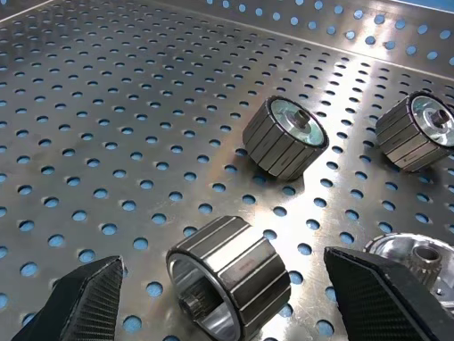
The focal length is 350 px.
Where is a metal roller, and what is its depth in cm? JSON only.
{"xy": [284, 137], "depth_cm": 15.2}
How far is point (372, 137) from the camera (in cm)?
20.5
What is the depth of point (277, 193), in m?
0.168
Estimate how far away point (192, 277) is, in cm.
11.5
